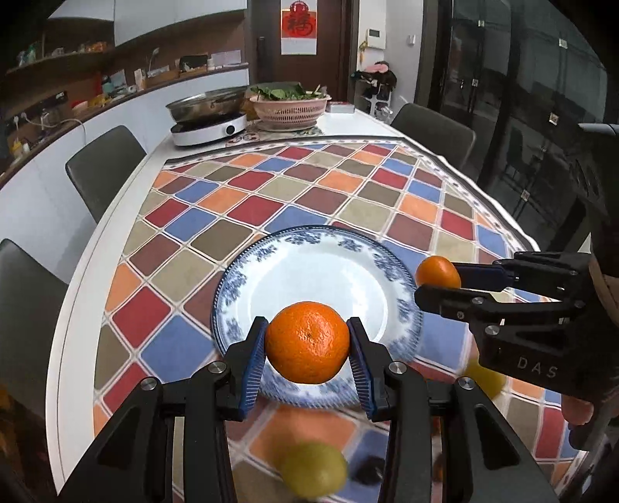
### Pick the nearer of the blue-and-white plate at pixel column 271, row 263 and the pink basket at pixel column 290, row 110. Answer in JSON.
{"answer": "blue-and-white plate"}

### How far into the scene is the surface at column 218, row 336, counting from the camera? Report lengths in inches. Answer in JSON.
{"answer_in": 8.1}

### State how much farther from the camera the pan at pixel column 207, row 106 is than the surface at column 381, row 457. Report lengths in inches. Answer in JSON.
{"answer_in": 14.2}

### Camera-to-surface at column 390, row 112 range? Report lengths in inches. Answer in JSON.
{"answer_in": 64.2}

